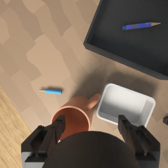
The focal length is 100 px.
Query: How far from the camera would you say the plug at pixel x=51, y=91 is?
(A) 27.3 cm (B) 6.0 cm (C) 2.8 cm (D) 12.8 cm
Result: A
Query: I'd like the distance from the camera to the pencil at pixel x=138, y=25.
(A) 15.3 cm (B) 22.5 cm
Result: B
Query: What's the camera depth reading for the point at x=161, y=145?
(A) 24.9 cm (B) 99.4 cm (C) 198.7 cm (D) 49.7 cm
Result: A
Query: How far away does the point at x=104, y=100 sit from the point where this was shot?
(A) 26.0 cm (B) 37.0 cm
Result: A
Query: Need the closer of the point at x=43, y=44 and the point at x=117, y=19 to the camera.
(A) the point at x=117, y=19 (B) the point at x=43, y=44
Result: A
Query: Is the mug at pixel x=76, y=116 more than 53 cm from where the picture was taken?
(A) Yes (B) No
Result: B
